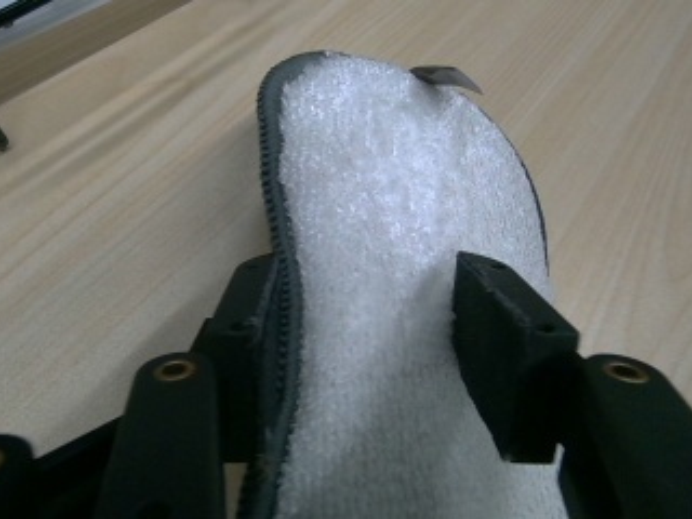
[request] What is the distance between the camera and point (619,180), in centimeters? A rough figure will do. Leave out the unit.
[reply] 18
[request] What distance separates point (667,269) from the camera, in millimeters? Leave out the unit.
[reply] 165
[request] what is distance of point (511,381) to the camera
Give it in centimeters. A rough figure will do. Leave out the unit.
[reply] 8
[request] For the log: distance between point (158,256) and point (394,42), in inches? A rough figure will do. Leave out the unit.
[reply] 5
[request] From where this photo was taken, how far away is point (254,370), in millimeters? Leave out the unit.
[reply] 70
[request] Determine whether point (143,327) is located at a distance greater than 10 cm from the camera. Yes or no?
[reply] Yes.
